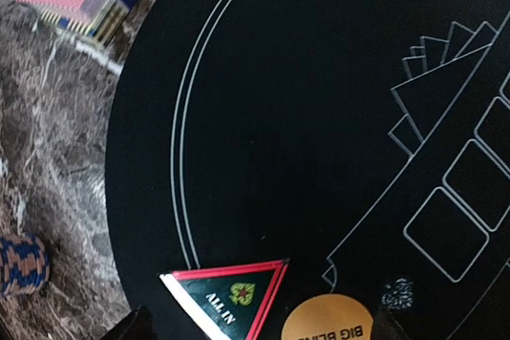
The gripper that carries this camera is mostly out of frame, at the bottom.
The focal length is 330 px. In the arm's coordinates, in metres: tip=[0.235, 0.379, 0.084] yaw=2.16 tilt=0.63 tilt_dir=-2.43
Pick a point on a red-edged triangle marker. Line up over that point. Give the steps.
Red-edged triangle marker: pixel (227, 301)
Where the gripper would land: (276, 289)
Error right in the image ≈ -0.025 m
Error up in the image ≈ -0.007 m
Image right, in the arm's axes = (cos(yaw), sin(yaw)) = (cos(2.16), sin(2.16)) = (-0.556, 0.831)
Image up, in the arm's axes = (-sin(yaw), cos(yaw)) = (-0.831, -0.556)
Move = error right × image right + error up × image up = -0.025 × (-0.556, 0.831) + (-0.007) × (-0.831, -0.556) = (0.020, -0.017) m
Goal = tip + move = (0.235, 0.379) + (0.020, -0.017) = (0.255, 0.362) m
Distance to move = √(0.020² + (-0.017)²) = 0.026 m
Already lined up (within 0.02 m)? 0.026 ≥ 0.02, so no
